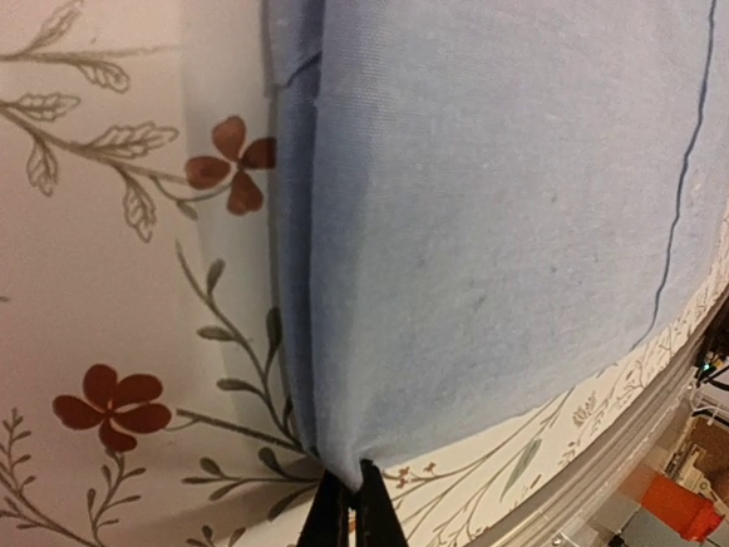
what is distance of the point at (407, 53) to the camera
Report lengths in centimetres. Approximately 6.6 cm
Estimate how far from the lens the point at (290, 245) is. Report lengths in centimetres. Approximately 7.0 cm
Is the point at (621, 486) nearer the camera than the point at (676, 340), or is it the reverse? The point at (676, 340)
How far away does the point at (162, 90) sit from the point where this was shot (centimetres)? Approximately 5.2 cm
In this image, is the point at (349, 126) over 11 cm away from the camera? No
